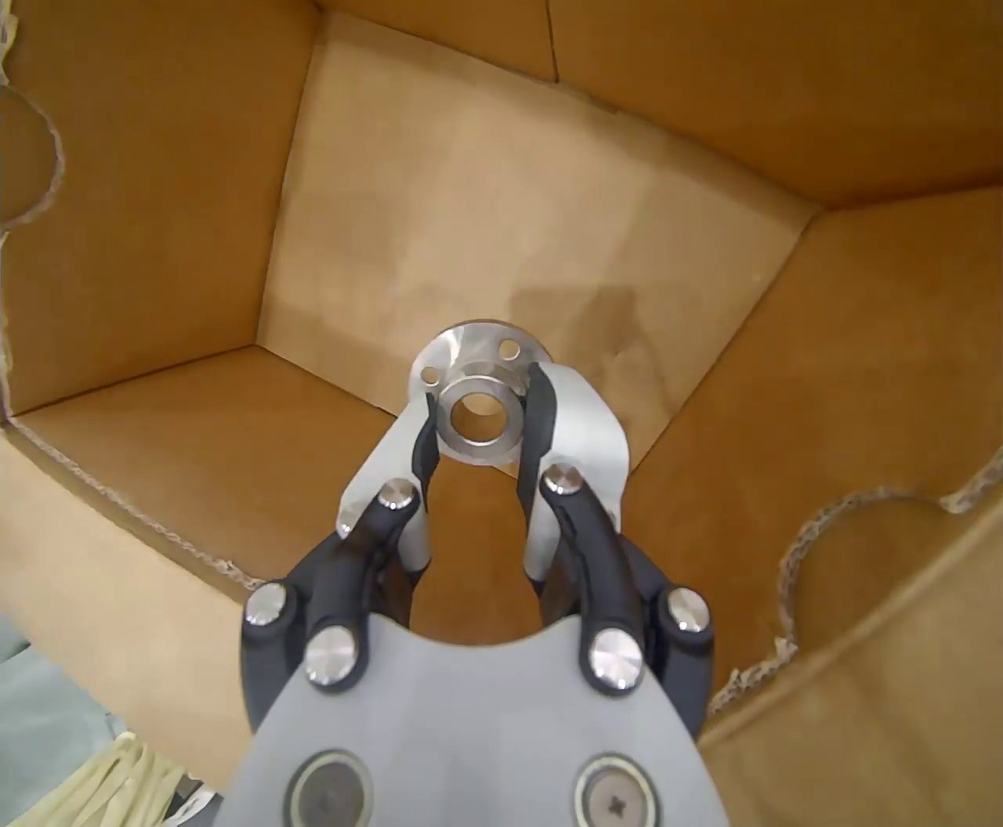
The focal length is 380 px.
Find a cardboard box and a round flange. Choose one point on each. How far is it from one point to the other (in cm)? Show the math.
Cardboard box: pixel (248, 205), depth ≈ 22.1 cm
Round flange: pixel (475, 357), depth ≈ 12.9 cm
Offset across the image ≈ 17.4 cm
Depth offset = 22.1 - 12.9 = 9.2 cm
Straight-line distance = sqrt(offset across the image^2 + depth offset^2) = sqrt(17.4^2 + 9.2^2) = 19.7 cm
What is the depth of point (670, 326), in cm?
21.1
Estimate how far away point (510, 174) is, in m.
0.204
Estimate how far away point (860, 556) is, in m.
0.088
